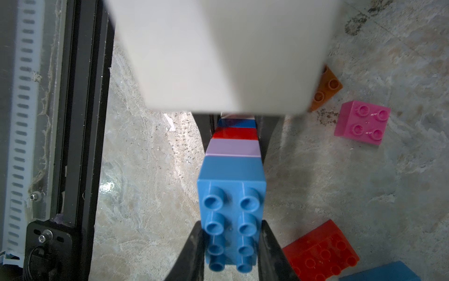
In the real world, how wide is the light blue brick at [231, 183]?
0.031 m
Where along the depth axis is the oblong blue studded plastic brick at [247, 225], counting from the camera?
0.082 m
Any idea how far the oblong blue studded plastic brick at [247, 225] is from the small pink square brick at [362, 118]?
0.136 m
